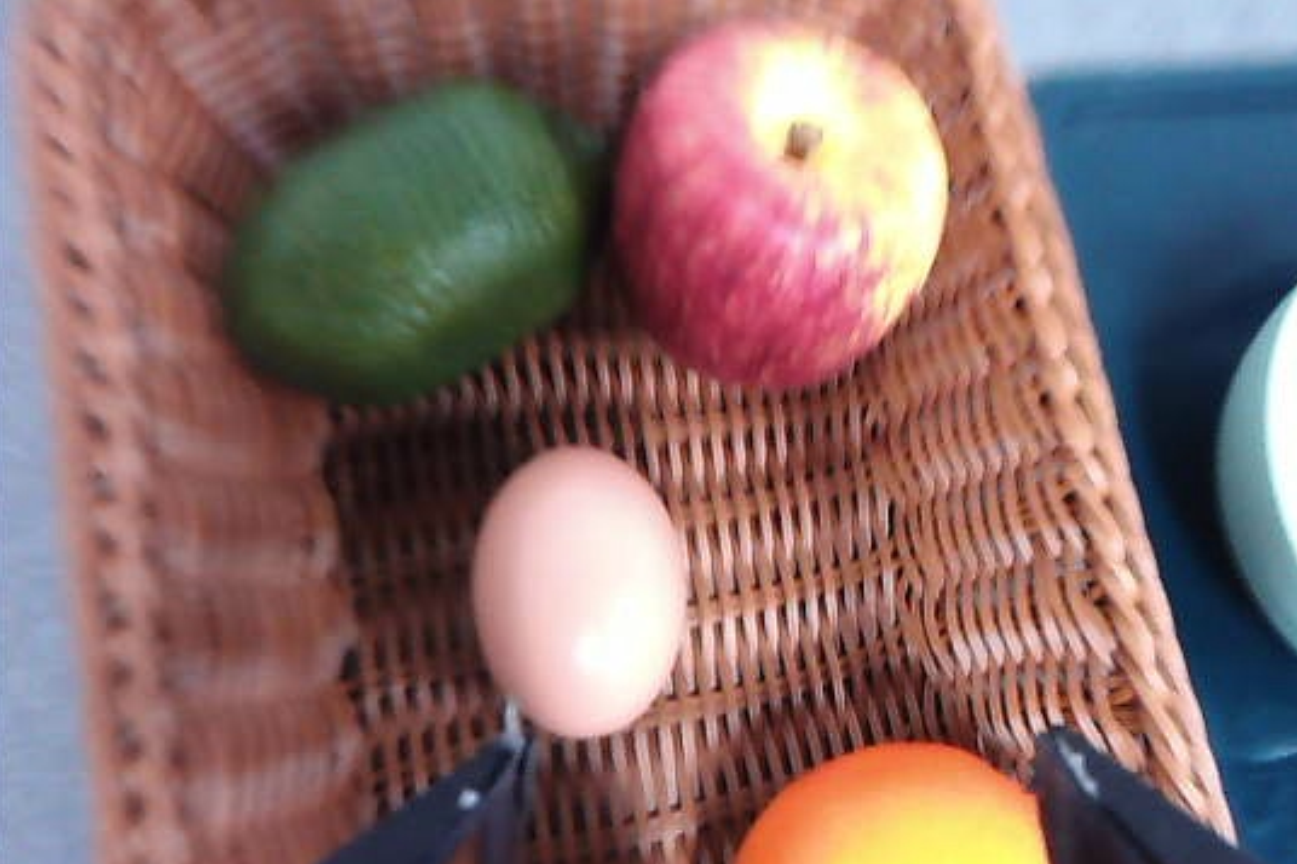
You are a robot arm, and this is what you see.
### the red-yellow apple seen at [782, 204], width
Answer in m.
0.067

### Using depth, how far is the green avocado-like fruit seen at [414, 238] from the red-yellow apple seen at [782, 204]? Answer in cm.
6.9

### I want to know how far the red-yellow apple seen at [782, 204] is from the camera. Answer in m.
0.209

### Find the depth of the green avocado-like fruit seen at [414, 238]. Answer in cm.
20.7

